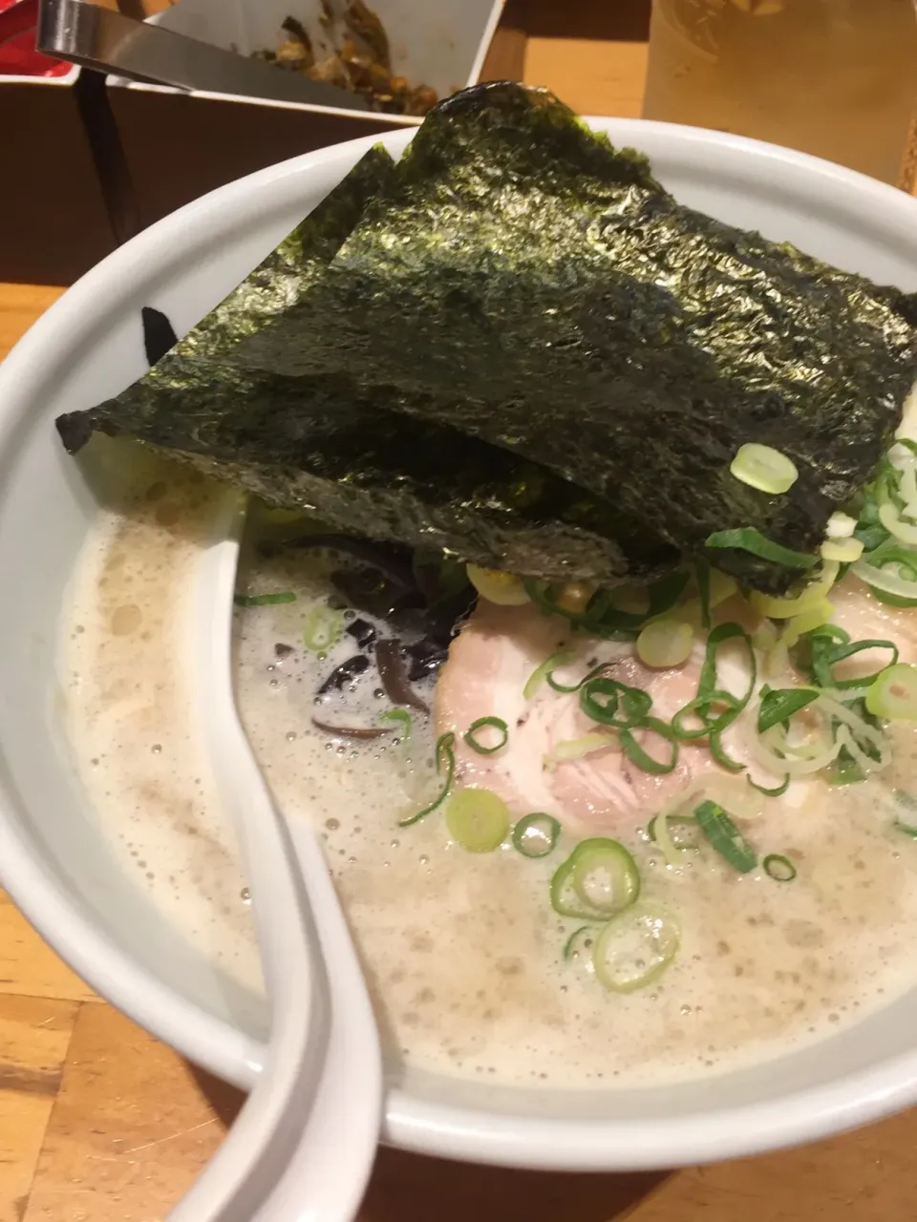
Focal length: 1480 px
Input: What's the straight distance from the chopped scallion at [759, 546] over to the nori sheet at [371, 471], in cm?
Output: Around 7.0 centimetres
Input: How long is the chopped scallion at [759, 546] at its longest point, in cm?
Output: Around 1.9 centimetres
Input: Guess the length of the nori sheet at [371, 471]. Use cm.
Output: Around 11.3 centimetres
